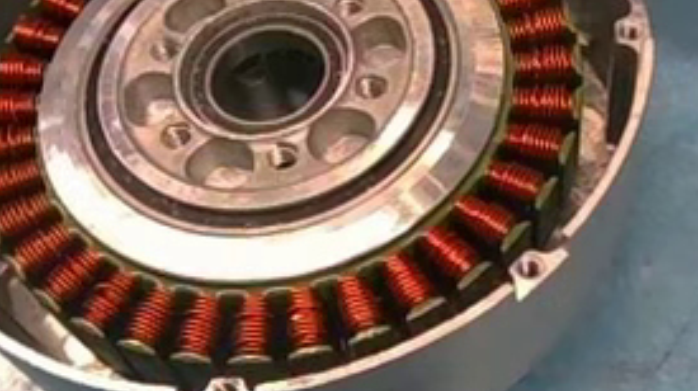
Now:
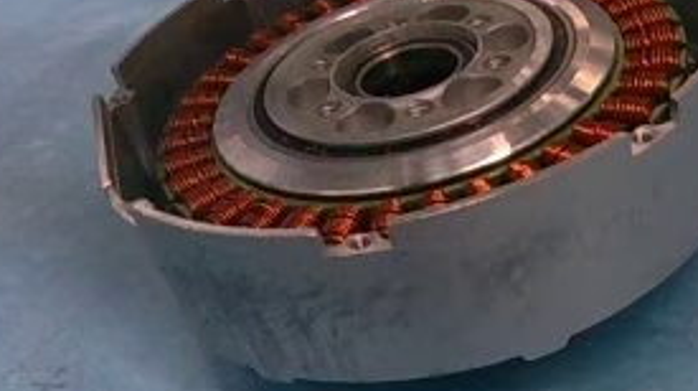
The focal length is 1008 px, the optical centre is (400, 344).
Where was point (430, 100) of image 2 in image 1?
[294, 143]
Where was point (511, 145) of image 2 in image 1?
[381, 227]
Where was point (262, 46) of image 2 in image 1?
out of view
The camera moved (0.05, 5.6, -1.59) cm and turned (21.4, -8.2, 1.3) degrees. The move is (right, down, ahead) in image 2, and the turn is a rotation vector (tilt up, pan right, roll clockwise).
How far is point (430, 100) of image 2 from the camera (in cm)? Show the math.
Same point in image 1: (294, 143)
Lens distortion: small
With the camera's turn undone = (294, 143) rotated by (-21.4, 8.2, -1.3) degrees = (440, 525)
Disparity in y = 525 - 100 = 425 px
Pixels from centre = 525 - 344 = 181 px
Depth = (focal length × move down - pixels from centre × move ahead) / disparity = (1008 × 5.6 - 181 × (-1.59)) / 425 = (5644.8 - (-287.79)) / 425 = 5932.59 / 425 = 14.0 cm
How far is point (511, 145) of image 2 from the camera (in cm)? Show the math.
Same point in image 1: (381, 227)
Lens distortion: small
With the camera's turn undone = (381, 227) rotated by (-21.4, 8.2, -1.3) degrees = (531, 610)
Disparity in y = 610 - 145 = 465 px
Pixels from centre = 610 - 344 = 266 px
Depth = (focal length × move down - pixels from centre × move ahead) / disparity = (1008 × 5.6 - 266 × (-1.59)) / 465 = (5644.8 - (-422.94)) / 465 = 6067.74 / 465 = 13.0 cm
